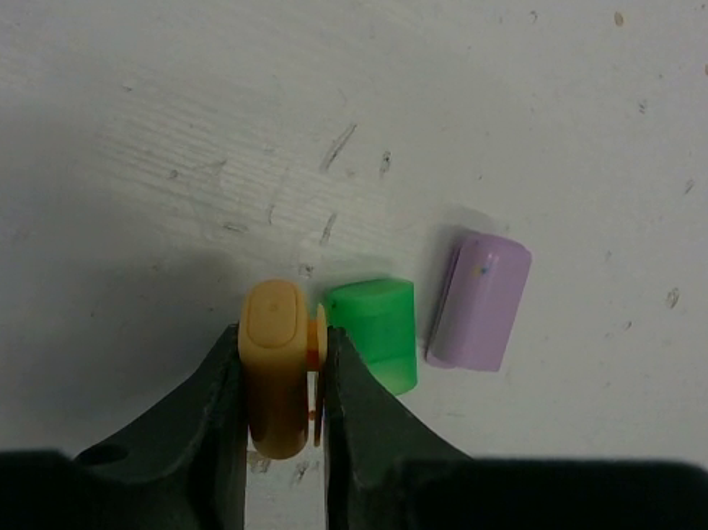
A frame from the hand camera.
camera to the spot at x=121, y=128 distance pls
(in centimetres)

12.7 centimetres.

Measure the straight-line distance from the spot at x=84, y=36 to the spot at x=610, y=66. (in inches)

6.6 inches.

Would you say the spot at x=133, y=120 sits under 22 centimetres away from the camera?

Yes.

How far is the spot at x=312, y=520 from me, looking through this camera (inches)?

6.9 inches.

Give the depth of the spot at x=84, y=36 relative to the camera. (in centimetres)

11.9 centimetres.

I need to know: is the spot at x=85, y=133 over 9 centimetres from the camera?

Yes.

